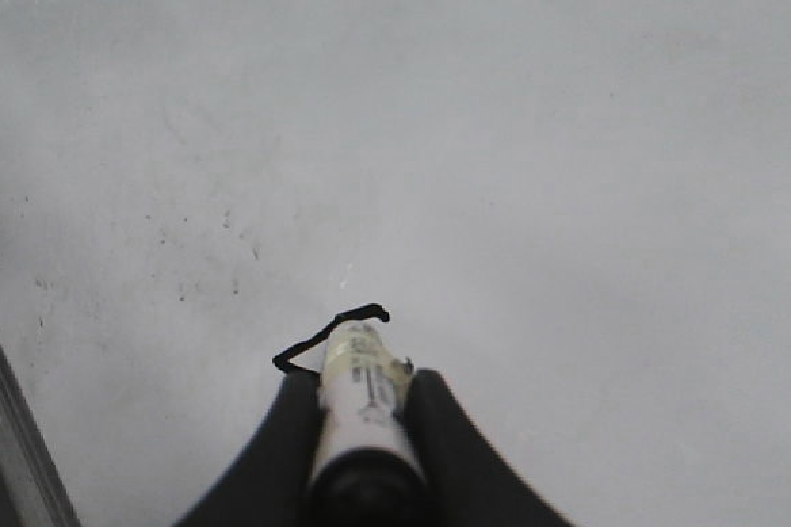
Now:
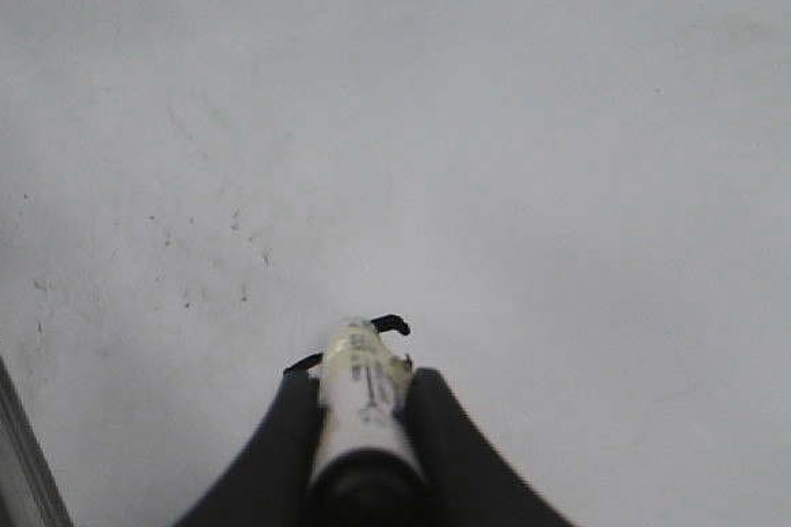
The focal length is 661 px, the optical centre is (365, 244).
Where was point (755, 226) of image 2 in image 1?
[699, 217]
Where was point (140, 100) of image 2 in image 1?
[136, 108]
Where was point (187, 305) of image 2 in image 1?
[182, 299]
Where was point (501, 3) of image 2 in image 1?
[472, 17]
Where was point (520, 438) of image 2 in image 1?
[491, 413]
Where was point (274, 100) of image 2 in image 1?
[263, 107]
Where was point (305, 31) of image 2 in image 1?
[292, 43]
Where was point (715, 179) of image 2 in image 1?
[664, 175]
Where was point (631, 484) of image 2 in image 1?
[591, 452]
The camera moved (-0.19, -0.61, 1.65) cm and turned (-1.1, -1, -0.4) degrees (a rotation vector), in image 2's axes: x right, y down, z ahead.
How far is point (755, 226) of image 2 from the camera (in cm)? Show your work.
Match in image 1: (699, 217)
Lens distortion: small
With the camera's turn undone = (699, 217) rotated by (1.1, 1, 0.4) degrees = (714, 206)
Shift in x = 714 − 755 = -41 px
Pixels from centre = 714 − 365 = 349 px
Depth = (focal length × move right − pixels from centre × move ahead) ÷ shift = (661 × (-0.19) − 349 × 1.65) ÷ (-41) = (-125.59 − 575.85) ÷ (-41) = -701.44 ÷ (-41) = 17.1 cm
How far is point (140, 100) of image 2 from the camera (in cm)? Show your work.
Match in image 1: (136, 108)
Lens distortion: small
With the camera's turn undone = (136, 108) rotated by (1.1, 1, 0.4) degrees = (149, 94)
Shift in x = 149 − 140 = 9 px, too small to triangulate
Depth ≈ 26.9 cm
